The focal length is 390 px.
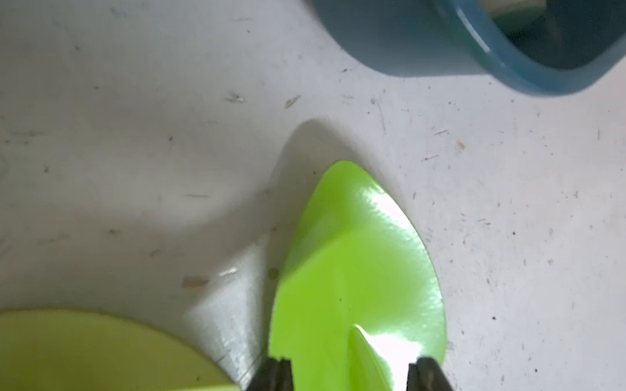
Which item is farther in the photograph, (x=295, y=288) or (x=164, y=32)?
(x=295, y=288)

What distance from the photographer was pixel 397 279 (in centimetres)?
13.7

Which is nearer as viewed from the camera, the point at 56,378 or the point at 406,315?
the point at 56,378

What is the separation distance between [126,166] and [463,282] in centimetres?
14.0

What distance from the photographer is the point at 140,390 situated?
10.4 centimetres

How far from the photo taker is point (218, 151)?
113mm

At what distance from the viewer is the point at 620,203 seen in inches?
9.53

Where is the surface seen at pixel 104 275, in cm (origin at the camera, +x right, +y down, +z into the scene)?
(-5.2, 1.8, 10.5)

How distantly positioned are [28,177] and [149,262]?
3.3cm

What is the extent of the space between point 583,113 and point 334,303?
7.30 inches

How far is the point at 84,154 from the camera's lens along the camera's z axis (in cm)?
9.8

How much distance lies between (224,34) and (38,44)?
4.2 cm

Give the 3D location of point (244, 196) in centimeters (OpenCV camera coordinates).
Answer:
(-2.0, 0.0, 11.9)

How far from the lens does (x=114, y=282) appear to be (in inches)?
4.18

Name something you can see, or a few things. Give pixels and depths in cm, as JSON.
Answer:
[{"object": "pale green shovel", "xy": [67, 383], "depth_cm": 9.8}]

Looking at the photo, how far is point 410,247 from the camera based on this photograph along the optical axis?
0.136 metres

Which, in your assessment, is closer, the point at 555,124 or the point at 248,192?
the point at 248,192

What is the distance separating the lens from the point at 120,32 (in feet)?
0.318
